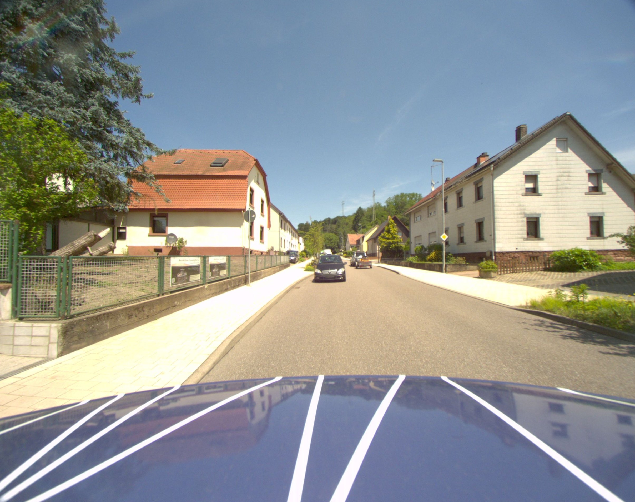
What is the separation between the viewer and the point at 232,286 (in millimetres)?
9537

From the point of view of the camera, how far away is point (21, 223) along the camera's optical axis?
3.64 meters

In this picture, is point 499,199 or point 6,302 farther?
point 499,199

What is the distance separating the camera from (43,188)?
12.6ft

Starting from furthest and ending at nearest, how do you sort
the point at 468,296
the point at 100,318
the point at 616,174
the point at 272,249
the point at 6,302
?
1. the point at 272,249
2. the point at 616,174
3. the point at 468,296
4. the point at 100,318
5. the point at 6,302

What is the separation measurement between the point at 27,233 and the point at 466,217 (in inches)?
913

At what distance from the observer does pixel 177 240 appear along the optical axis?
1839 centimetres

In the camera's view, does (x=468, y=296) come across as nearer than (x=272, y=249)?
Yes

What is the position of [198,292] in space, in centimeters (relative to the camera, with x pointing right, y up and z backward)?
(-338, -119, -681)

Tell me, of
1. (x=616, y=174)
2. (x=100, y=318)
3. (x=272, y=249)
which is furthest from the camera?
(x=272, y=249)

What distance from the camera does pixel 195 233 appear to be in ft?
61.7

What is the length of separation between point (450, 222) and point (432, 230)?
3932mm

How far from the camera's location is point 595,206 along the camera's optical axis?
1612 cm

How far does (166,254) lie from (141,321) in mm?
16303

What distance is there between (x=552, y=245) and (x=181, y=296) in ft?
72.1

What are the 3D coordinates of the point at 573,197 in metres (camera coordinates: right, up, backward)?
(17.52, 3.61, -16.18)

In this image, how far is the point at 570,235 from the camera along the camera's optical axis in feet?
52.9

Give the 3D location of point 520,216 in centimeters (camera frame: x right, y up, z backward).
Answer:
(1396, 235, -1625)

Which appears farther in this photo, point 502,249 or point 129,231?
point 129,231

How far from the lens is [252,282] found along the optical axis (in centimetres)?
1219

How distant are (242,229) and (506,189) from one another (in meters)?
19.2

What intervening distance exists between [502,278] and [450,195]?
1148 centimetres

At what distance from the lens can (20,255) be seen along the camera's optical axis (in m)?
3.66
